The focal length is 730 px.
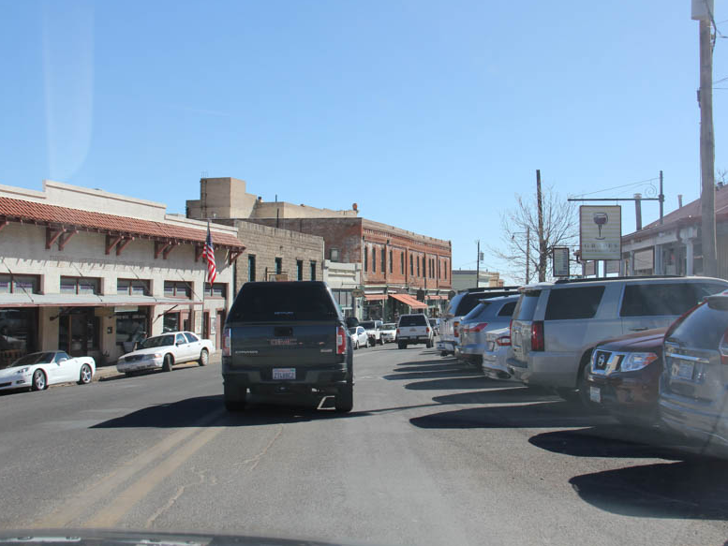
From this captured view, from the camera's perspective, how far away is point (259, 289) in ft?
40.5

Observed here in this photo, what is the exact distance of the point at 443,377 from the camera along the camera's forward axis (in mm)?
18326

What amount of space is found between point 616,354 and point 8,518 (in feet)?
21.7

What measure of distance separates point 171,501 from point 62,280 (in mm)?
25908

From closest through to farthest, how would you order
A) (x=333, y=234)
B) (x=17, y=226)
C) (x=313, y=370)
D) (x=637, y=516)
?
1. (x=637, y=516)
2. (x=313, y=370)
3. (x=17, y=226)
4. (x=333, y=234)

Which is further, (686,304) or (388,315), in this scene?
(388,315)

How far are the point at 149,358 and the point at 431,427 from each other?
18.9 meters

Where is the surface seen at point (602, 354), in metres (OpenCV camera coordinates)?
(2.98, 1.02, 9.07)

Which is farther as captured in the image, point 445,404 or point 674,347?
point 445,404

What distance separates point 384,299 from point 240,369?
2025 inches

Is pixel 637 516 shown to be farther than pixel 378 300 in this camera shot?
No

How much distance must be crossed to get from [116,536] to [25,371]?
18.6 meters

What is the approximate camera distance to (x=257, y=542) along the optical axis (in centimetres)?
451

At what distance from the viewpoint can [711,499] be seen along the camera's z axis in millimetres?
6187

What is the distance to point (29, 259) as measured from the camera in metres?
28.1

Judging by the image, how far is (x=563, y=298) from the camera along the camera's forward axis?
459 inches

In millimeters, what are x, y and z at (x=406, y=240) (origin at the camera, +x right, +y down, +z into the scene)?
(3944, -3066, 68291)

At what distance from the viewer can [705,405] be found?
6499mm

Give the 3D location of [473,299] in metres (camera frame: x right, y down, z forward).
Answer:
(3.13, 0.75, 20.82)

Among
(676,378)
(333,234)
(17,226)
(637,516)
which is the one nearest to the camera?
(637,516)

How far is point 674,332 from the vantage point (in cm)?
732

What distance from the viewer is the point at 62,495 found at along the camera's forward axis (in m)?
6.58

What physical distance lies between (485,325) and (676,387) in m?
9.57
